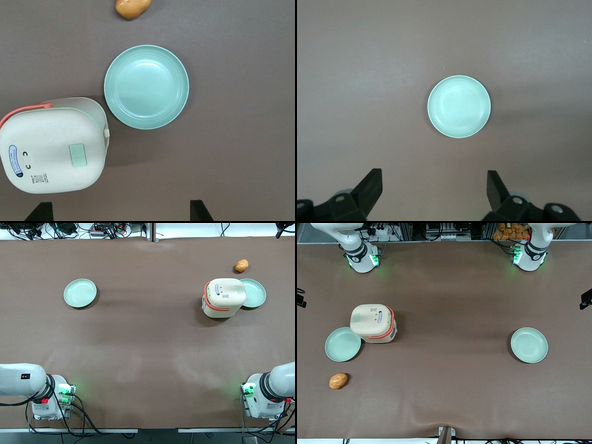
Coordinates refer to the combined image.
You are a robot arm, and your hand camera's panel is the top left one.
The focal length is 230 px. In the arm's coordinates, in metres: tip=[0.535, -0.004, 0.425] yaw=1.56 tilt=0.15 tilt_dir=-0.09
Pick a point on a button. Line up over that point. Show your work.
Button: at (78, 155)
Going straight down, the gripper lands at: (136, 92)
Offset right in the image: about -0.103 m
Offset up in the image: about -0.080 m
Image right, in the arm's axes = (cos(yaw), sin(yaw)) = (cos(1.56), sin(1.56)) = (0.011, 1.000)
Image up, in the arm's axes = (-sin(yaw), cos(yaw)) = (-1.000, 0.011)
Move = offset right * image right + offset up * image up = -0.103 * (0.011, 1.000) + (-0.080) * (-1.000, 0.011) = (0.079, -0.104) m
Goal = tip + move = (0.535, -0.004) + (0.079, -0.104) = (0.614, -0.108) m
Length of the move = sqrt(0.079^2 + (-0.104)^2) = 0.131 m
Lined up already (within 0.02 m)? 0.131 >= 0.02, so no
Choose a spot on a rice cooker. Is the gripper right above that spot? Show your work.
Rice cooker: at (51, 149)
Going straight down, the gripper lands at: (136, 92)
Offset right in the image: about -0.149 m
Offset up in the image: about -0.067 m
Image right, in the arm's axes = (cos(yaw), sin(yaw)) = (cos(1.56), sin(1.56)) = (0.011, 1.000)
Image up, in the arm's axes = (-sin(yaw), cos(yaw)) = (-1.000, 0.011)
Move = offset right * image right + offset up * image up = -0.149 * (0.011, 1.000) + (-0.067) * (-1.000, 0.011) = (0.065, -0.150) m
Goal = tip + move = (0.535, -0.004) + (0.065, -0.150) = (0.600, -0.154) m
Length of the move = sqrt(0.065^2 + (-0.150)^2) = 0.163 m
Lined up (within 0.02 m)? 0.163 >= 0.02, so no
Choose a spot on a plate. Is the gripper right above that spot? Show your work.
Plate: at (147, 86)
Going straight down, the gripper lands at: (136, 92)
Offset right in the image: about 0.027 m
Offset up in the image: about 0.016 m
Image right, in the arm's axes = (cos(yaw), sin(yaw)) = (cos(1.56), sin(1.56)) = (0.011, 1.000)
Image up, in the arm's axes = (-sin(yaw), cos(yaw)) = (-1.000, 0.011)
Move = offset right * image right + offset up * image up = 0.027 * (0.011, 1.000) + 0.016 * (-1.000, 0.011) = (-0.016, 0.027) m
Goal = tip + move = (0.535, -0.004) + (-0.016, 0.027) = (0.519, 0.023) m
Length of the move = sqrt((-0.016)^2 + 0.027^2) = 0.031 m
Lined up (within 0.02 m)? 0.031 >= 0.02, so no
